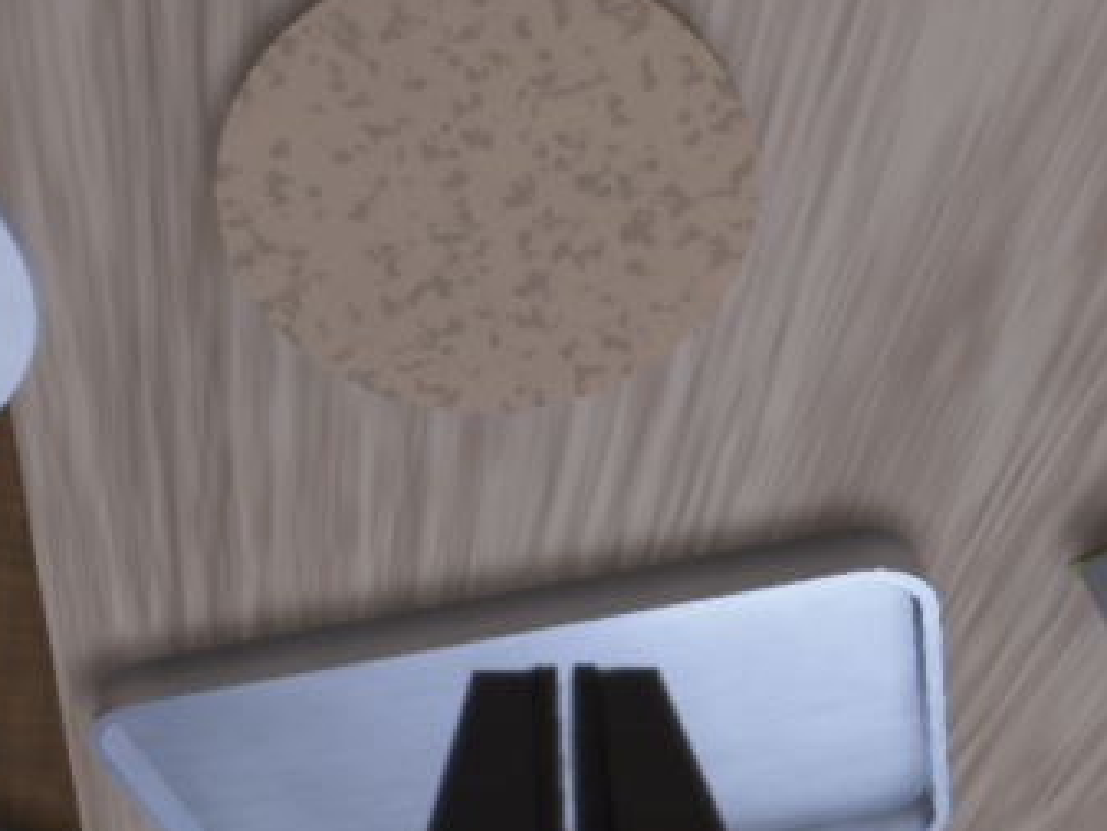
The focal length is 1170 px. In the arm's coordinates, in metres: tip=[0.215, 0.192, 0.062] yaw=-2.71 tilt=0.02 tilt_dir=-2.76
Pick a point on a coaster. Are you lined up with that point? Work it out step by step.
Coaster: pixel (487, 179)
Spot straight below the gripper: (520, 83)
Error right in the image ≈ -0.006 m
Error up in the image ≈ -0.018 m
Image right, in the arm's axes = (cos(yaw), sin(yaw)) = (cos(-2.71), sin(-2.71)) = (-0.908, -0.418)
Image up, in the arm's axes = (-sin(yaw), cos(yaw)) = (0.418, -0.908)
Move = error right · image right + error up · image up = -0.006 · (-0.908, -0.418) + (-0.018) · (0.418, -0.908) = (-0.002, 0.019) m
Goal = tip + move = (0.215, 0.192) + (-0.002, 0.019) = (0.213, 0.211) m
Length of the move = √((-0.002)² + 0.019²) = 0.019 m
Lined up (within 0.02 m)? 0.019 < 0.02, so yes
